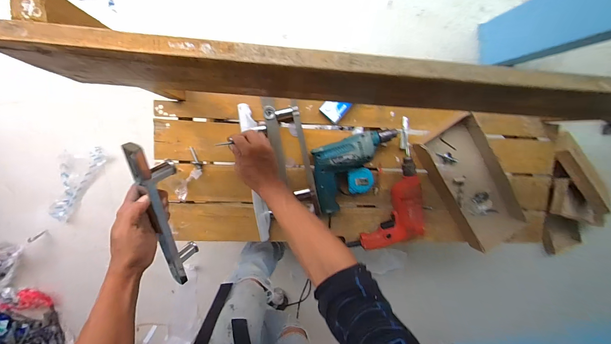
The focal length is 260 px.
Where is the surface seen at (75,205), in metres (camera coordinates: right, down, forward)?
(-0.894, 0.130, 1.012)

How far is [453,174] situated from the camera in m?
0.705

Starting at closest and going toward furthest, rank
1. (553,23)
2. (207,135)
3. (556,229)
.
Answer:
(207,135) → (553,23) → (556,229)

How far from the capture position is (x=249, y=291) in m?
0.633

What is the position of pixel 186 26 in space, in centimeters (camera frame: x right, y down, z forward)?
(-45.5, -55.3, 99.2)

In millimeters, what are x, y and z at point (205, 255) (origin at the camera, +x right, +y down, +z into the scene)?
(-439, 368, 1142)

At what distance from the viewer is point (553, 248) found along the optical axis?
50.83 inches

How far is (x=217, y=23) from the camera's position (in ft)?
3.333

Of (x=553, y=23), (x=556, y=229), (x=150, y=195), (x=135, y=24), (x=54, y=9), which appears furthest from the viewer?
(x=556, y=229)

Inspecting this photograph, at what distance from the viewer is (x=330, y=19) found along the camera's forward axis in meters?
1.107

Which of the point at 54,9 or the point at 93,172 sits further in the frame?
the point at 93,172

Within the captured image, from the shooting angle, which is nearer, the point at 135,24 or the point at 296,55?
the point at 296,55

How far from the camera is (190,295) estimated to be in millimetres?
1121

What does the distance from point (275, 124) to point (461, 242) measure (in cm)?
64.2

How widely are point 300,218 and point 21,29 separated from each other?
40.3 cm

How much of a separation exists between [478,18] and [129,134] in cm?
148.3

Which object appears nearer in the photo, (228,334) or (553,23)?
(228,334)

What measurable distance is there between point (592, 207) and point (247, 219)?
1.542 meters

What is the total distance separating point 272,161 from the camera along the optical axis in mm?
536

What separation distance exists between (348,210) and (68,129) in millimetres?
1044

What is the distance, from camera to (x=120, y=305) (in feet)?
1.204

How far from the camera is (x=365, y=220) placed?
0.720 metres

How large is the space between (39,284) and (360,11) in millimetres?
1689
